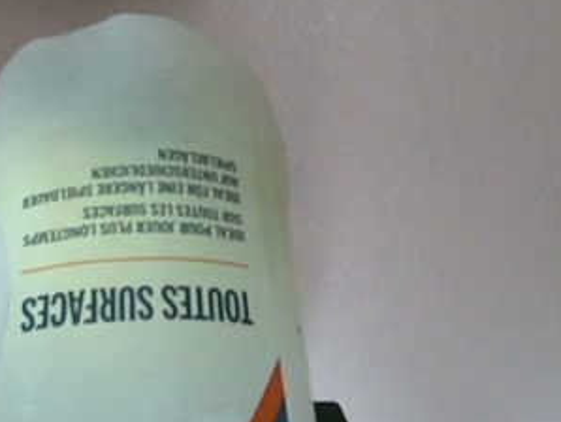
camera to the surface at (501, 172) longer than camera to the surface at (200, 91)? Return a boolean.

True

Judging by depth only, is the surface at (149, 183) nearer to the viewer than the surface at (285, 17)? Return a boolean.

True

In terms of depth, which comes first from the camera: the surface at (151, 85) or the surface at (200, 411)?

Pretty sure it's the surface at (200, 411).

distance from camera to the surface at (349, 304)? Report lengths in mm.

Close to 368 mm.

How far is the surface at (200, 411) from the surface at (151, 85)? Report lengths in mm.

Roughly 64 mm in a straight line.

